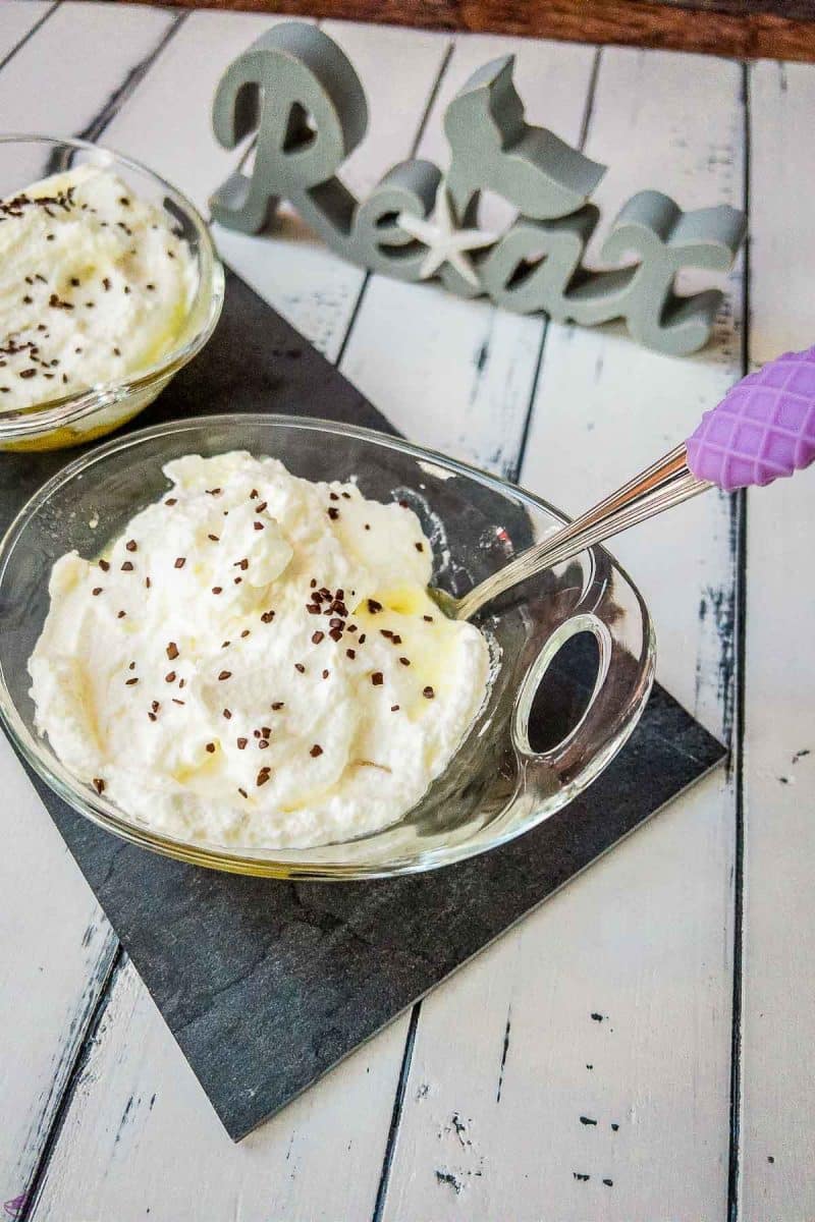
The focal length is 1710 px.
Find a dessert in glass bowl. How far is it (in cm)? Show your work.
Position in the image: (257, 660)
Opposite edges: (37, 649), (488, 674)
Size in the image = sqrt((488 - 37)^2 + (674 - 649)^2) = 452 px
True size: about 9.3 cm
Distance = focal length * true size / size in the image = 1710 * 9.3 / 452 = 35.2 cm
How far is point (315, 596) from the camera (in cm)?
35.9
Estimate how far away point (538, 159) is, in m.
0.45
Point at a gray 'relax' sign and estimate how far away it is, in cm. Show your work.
Position in the image: (446, 208)
Opposite edges: (215, 102), (721, 295)
Size in the image = sqrt((721 - 215)^2 + (295 - 102)^2) = 542 px
True size: about 14.7 cm
Distance = focal length * true size / size in the image = 1710 * 14.7 / 542 = 46.4 cm
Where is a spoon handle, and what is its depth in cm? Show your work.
Position in the image: (595, 525)
Opposite edges: (455, 609), (688, 469)
Size in the image = sqrt((688 - 455)^2 + (609 - 469)^2) = 272 px
True size: about 5.5 cm
Distance = focal length * true size / size in the image = 1710 * 5.5 / 272 = 34.6 cm
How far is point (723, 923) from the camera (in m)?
0.37
